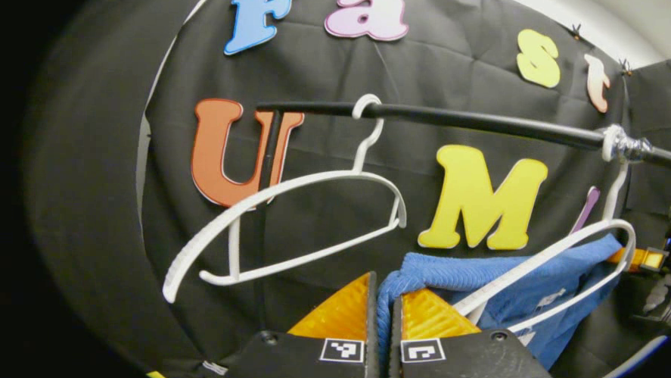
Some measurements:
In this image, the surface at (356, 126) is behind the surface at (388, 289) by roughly 39.5cm.
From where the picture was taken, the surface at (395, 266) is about 54.3cm away.
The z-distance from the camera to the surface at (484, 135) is 47.5cm.
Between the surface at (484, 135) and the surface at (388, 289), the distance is 52.3cm.
